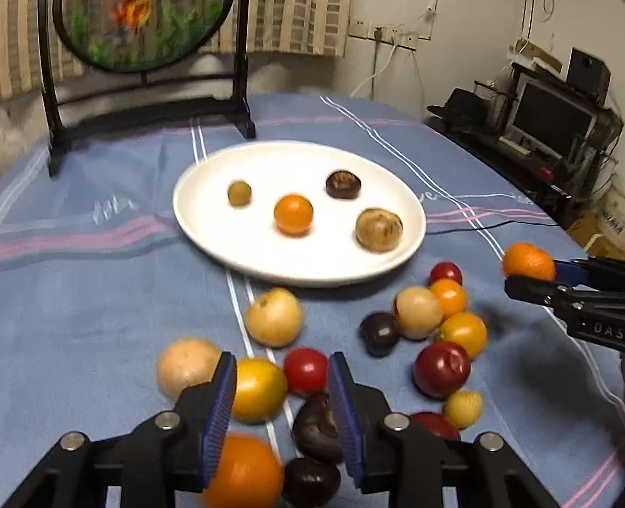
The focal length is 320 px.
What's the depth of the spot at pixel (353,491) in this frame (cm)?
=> The camera is 14.6cm from the spot at pixel (353,491).
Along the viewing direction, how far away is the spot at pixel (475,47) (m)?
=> Close to 1.195m.
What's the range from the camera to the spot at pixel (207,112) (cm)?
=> Approximately 51.7cm.
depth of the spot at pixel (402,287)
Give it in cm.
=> Somewhere near 28.2cm.
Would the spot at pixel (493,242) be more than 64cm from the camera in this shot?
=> no
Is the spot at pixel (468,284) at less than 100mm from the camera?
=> no
